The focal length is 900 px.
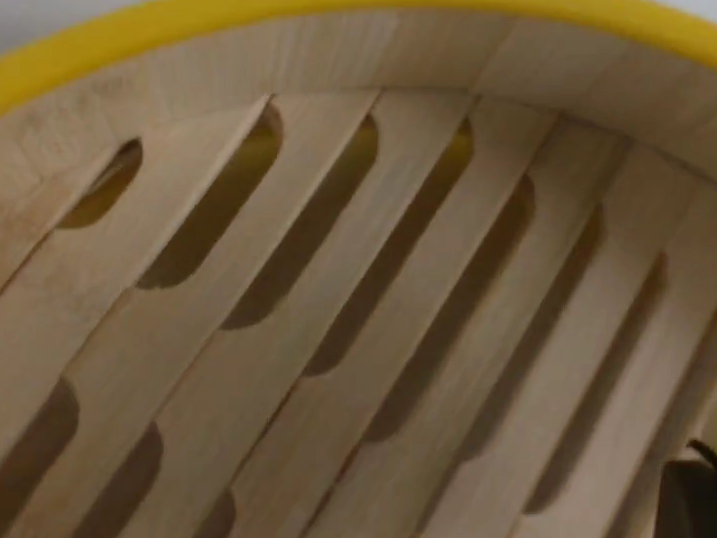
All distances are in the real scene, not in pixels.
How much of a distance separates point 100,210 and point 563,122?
0.256ft

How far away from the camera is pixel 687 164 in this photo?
0.512 feet

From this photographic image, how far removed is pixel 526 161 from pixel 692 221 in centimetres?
3.2

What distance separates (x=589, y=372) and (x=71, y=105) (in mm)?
89

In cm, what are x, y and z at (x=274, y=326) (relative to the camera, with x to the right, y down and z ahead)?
(-1.3, 0.9, 14.3)

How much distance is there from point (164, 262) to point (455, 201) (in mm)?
49

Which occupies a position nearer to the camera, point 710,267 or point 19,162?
point 19,162

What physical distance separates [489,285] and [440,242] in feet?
0.036

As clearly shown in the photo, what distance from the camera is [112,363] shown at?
13.7cm

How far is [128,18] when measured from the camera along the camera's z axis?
4.60 inches

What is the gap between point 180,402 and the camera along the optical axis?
0.137 metres

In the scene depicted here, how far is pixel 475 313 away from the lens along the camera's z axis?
150 millimetres

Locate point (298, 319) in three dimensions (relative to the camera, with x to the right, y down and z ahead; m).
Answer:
(-0.009, 0.008, 0.144)

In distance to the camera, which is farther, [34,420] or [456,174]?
[456,174]

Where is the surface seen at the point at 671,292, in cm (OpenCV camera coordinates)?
(5.5, 0.4, 15.5)

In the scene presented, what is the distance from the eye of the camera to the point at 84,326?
0.137 meters

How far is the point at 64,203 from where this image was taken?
138 millimetres

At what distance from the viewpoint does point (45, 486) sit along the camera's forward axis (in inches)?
5.17

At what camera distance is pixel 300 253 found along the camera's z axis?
0.147m

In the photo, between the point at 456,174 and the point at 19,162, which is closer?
the point at 19,162
